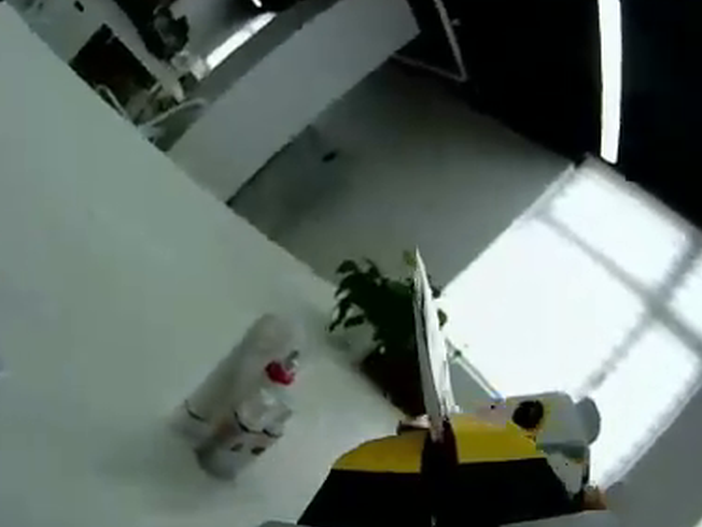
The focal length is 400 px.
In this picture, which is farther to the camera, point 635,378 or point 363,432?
point 635,378

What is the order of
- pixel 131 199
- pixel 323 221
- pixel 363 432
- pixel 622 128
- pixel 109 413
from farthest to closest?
pixel 323 221, pixel 622 128, pixel 363 432, pixel 131 199, pixel 109 413

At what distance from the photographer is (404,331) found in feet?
3.617

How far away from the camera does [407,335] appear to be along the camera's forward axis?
1103 mm

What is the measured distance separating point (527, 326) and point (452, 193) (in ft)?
3.959

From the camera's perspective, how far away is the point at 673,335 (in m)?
1.849

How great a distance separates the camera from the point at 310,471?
0.520 m

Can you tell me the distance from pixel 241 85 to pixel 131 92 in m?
0.867

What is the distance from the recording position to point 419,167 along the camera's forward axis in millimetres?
3253

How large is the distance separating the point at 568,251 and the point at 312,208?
2.213m

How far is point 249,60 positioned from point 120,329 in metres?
2.804

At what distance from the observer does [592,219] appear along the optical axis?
7.947 feet

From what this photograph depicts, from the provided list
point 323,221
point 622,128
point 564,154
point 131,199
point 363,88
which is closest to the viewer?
point 131,199

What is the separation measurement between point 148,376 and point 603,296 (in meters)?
2.593

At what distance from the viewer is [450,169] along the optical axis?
3109 millimetres

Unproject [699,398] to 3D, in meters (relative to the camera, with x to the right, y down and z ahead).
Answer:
(2.050, 0.894, 1.596)

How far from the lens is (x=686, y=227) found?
6.621ft

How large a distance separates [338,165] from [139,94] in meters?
1.953

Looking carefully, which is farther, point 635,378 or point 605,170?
point 605,170

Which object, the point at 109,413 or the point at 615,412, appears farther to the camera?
the point at 615,412

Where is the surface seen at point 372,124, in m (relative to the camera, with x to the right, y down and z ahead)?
(0.183, -1.358, 3.708)

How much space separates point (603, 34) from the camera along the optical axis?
4.540 feet

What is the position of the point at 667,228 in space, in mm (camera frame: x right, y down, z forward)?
(2178, -215, 2092)
